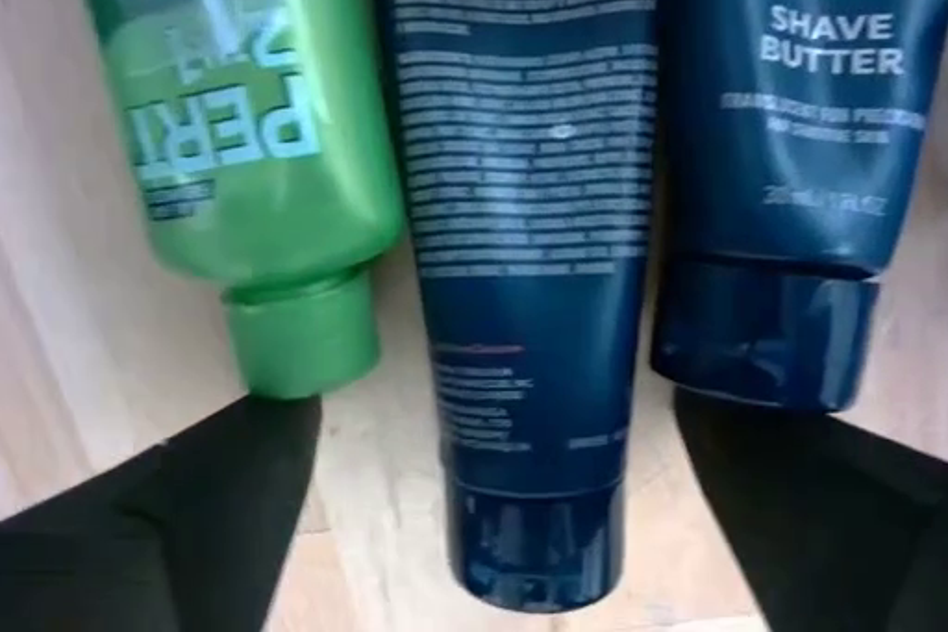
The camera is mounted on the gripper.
Which direction, left or right, must x grow across the image so that the green bottle near (239, 151) gets a larger x than the dark blue tube near (519, 243)?
left
With x increasing toward the image's left edge, which of the green bottle near (239, 151) or the dark blue tube near (519, 243) has the larger x?
the green bottle
